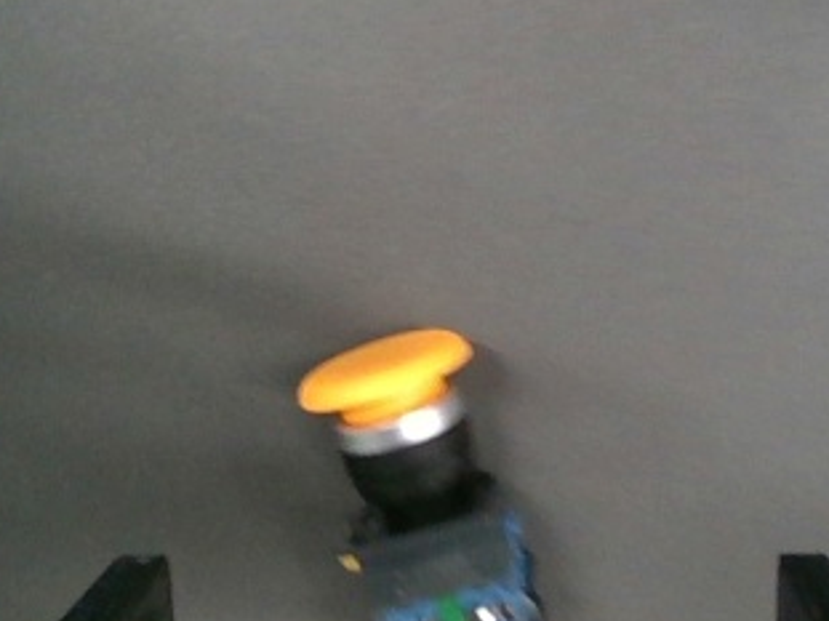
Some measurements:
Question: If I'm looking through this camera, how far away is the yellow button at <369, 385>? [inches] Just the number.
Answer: 8.8

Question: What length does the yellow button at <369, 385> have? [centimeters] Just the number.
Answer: 3.8

